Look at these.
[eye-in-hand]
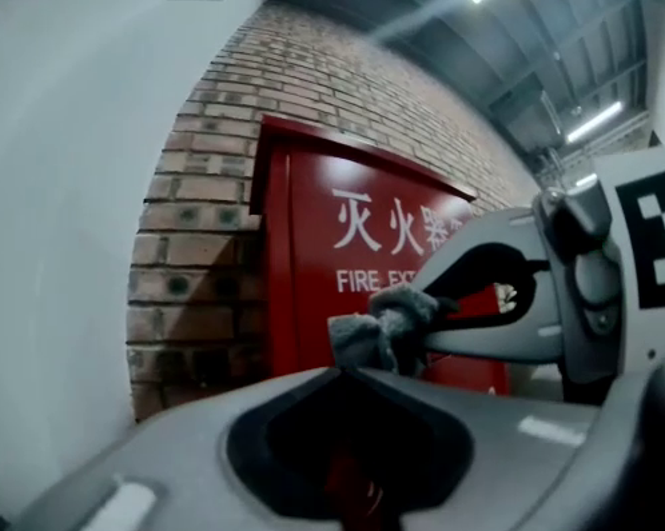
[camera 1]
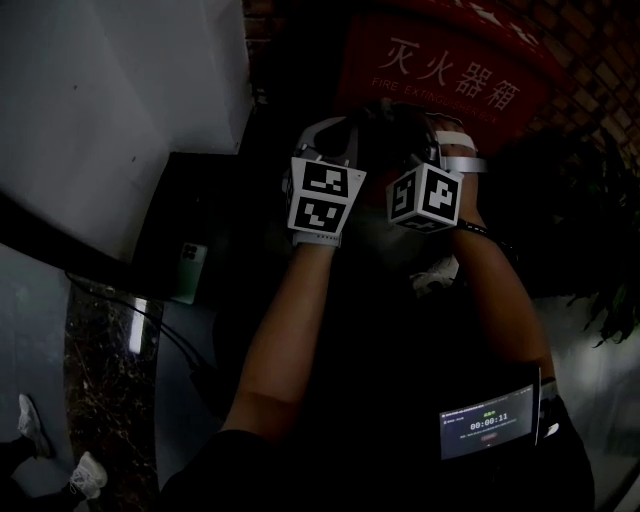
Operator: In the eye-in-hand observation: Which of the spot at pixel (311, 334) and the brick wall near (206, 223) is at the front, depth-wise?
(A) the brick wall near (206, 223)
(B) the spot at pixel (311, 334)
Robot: (B) the spot at pixel (311, 334)
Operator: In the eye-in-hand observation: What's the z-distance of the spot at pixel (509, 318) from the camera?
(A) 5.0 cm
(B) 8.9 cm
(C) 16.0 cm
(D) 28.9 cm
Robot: (B) 8.9 cm
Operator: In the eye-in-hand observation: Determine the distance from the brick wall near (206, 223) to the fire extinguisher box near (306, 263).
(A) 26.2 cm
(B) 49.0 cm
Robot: (A) 26.2 cm
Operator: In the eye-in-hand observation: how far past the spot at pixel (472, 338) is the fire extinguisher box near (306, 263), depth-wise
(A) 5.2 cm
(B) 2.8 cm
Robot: (A) 5.2 cm
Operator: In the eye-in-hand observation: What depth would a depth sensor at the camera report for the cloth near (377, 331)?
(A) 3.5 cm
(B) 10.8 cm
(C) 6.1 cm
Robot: (B) 10.8 cm
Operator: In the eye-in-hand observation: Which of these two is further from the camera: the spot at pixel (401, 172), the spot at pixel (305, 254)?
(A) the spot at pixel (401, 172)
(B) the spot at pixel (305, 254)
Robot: (A) the spot at pixel (401, 172)
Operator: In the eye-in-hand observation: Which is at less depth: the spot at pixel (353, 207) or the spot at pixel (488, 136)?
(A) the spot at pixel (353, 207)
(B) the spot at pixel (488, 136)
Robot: (A) the spot at pixel (353, 207)
